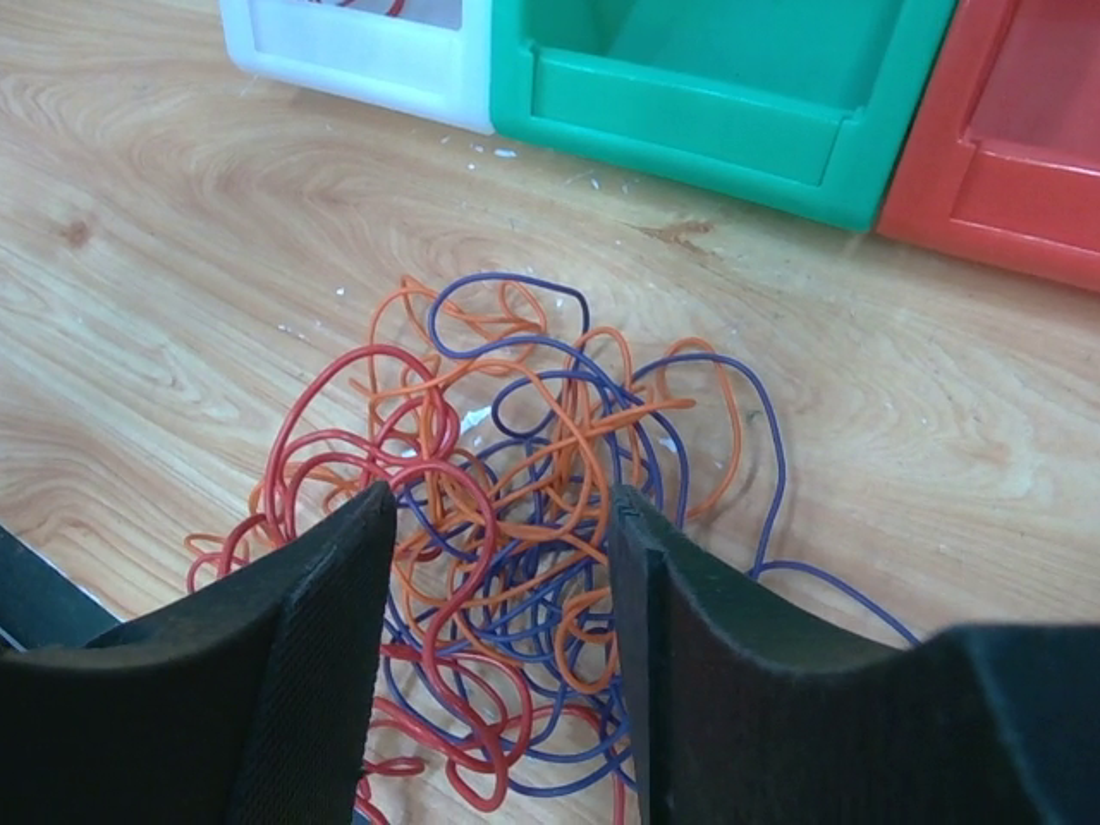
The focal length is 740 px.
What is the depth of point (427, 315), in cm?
25.9
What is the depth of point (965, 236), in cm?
18.3
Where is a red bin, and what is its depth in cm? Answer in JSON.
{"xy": [1083, 171], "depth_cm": 16.7}
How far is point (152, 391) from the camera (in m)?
0.28
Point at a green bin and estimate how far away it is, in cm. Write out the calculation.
Position in the image: (734, 95)
Edges: (494, 115), (913, 115)
Size in pixels = 913 - 494 = 419 px
Real size ≈ 11.9 cm
Distance from the camera = focal length × real size / size in pixels = 740 × 11.9 / 419 = 21.0 cm
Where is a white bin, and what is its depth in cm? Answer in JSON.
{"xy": [404, 61], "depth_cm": 24.4}
